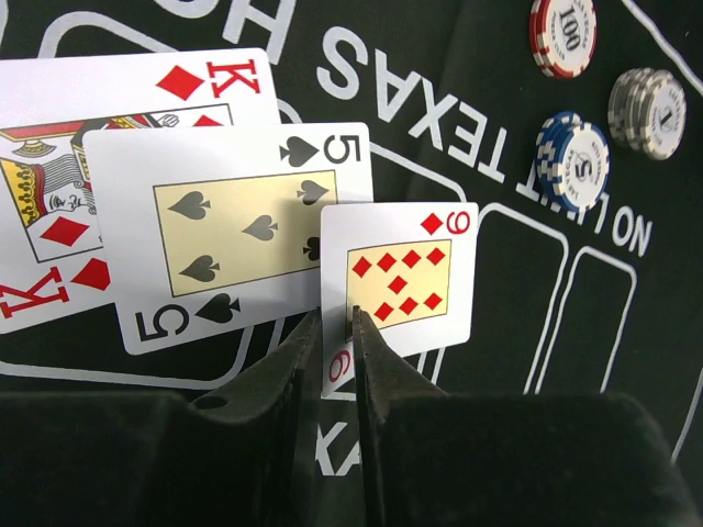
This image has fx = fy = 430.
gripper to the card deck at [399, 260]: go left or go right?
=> Right.
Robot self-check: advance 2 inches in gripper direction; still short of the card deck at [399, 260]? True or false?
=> False.
